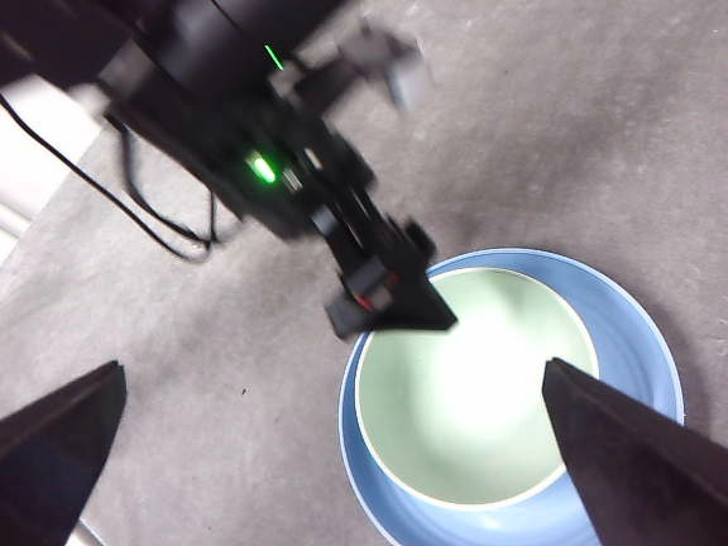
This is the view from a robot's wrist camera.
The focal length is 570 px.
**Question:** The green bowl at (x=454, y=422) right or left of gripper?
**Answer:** Right.

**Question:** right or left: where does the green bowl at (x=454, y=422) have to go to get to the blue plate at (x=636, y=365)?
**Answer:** Right.

